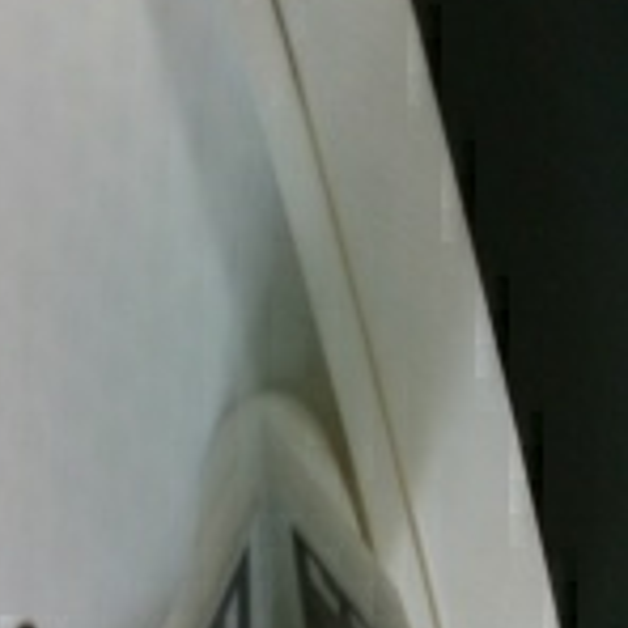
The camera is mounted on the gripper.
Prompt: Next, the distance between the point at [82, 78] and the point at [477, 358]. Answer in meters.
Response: It comes to 0.085 m.

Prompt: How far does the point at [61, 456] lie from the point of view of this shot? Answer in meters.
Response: Roughly 0.142 m.

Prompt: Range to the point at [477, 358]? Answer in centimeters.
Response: 12.3 cm from the camera.

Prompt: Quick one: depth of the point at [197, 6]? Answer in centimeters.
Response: Maybe 13.8 cm.

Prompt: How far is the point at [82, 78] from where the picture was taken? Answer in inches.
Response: Estimated at 5.4 in.

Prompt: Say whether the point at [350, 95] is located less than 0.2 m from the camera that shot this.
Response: Yes

